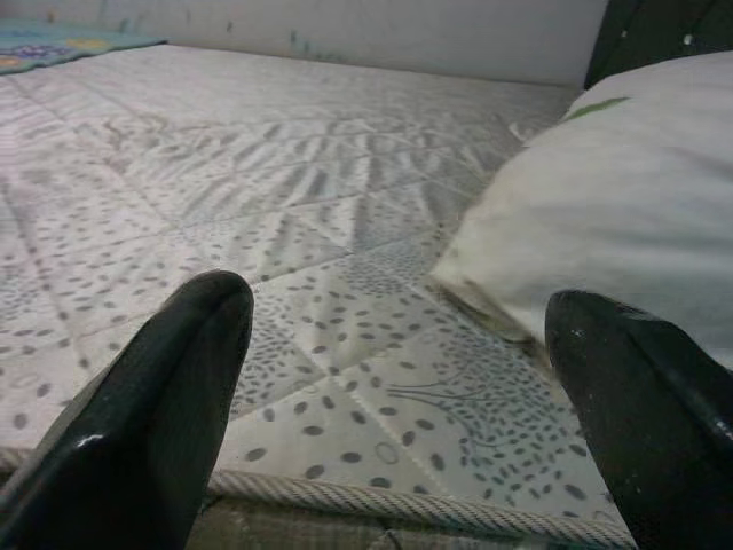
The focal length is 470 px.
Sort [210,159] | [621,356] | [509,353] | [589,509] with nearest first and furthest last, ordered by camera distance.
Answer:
[621,356] < [589,509] < [509,353] < [210,159]

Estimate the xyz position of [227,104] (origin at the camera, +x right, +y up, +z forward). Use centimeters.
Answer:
(-23.5, 27.5, 76.1)

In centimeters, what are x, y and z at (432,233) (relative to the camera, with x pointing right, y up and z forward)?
(5.6, 3.5, 41.8)

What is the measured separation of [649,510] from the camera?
6.8 centimetres

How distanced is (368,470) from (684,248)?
177 millimetres

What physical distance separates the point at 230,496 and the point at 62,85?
846mm

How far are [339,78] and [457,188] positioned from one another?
67.8cm

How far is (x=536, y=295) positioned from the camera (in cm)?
25.4

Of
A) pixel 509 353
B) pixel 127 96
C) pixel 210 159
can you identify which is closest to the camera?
pixel 509 353

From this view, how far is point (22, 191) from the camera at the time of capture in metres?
0.41

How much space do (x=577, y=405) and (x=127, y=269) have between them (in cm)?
30.8

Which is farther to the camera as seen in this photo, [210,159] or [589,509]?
[210,159]

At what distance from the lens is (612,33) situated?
1.15 metres

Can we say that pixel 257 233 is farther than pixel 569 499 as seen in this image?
Yes

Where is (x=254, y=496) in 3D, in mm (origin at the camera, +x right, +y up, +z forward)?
(-47, -91, 188)

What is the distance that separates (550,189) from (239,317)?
21.6 cm

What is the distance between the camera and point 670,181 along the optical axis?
0.23 meters

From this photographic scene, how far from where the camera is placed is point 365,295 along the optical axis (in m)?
0.32

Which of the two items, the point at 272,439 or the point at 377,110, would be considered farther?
the point at 377,110

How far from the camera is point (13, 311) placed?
27.0 centimetres

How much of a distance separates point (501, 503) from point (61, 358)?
22.8 centimetres

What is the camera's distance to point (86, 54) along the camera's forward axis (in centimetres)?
102.7

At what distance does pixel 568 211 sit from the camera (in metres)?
0.25
